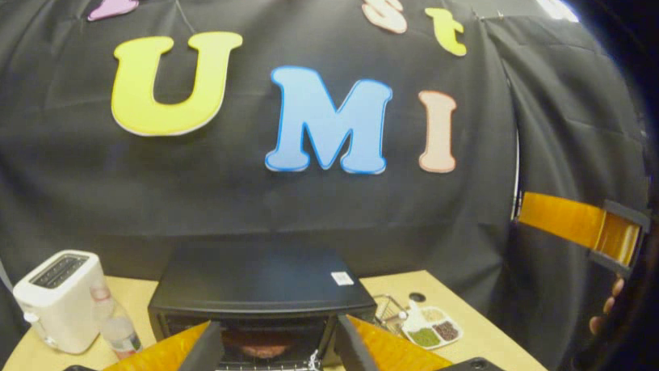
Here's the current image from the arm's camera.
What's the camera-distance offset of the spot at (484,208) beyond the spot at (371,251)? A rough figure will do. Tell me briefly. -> Close to 0.14 m.
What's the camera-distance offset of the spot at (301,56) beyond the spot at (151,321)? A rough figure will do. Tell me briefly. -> Close to 0.37 m.
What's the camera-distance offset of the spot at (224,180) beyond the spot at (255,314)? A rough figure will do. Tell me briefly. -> Close to 0.30 m.
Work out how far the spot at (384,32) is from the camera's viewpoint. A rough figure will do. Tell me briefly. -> Roughly 0.69 m from the viewpoint.
